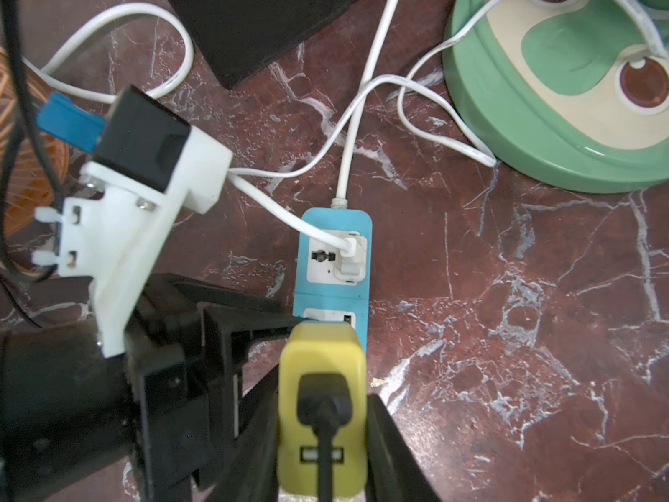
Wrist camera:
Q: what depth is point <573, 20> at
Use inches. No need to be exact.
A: 8 inches.
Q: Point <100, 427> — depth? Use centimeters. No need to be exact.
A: 10 centimeters.
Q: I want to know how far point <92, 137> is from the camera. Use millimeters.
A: 97 millimeters.
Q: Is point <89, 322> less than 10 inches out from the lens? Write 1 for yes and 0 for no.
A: 1
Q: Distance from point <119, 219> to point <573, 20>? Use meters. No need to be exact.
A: 0.30 meters.
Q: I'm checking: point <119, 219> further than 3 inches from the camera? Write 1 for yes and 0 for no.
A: 1
